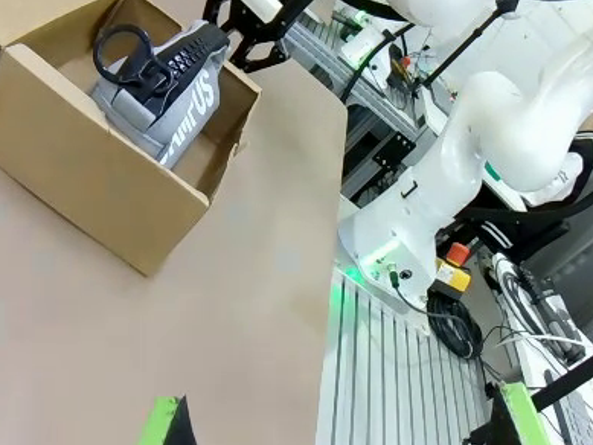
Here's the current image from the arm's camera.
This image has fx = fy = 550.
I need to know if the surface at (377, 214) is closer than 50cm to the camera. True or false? false
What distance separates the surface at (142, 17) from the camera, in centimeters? 53.1cm or so.
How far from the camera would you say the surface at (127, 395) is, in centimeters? Its depth is about 33.2cm.
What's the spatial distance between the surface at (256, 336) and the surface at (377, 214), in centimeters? I get 51.0cm.
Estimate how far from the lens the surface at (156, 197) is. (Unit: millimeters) Around 371mm.
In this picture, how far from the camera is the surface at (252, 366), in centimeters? I'd estimate 42.8cm.
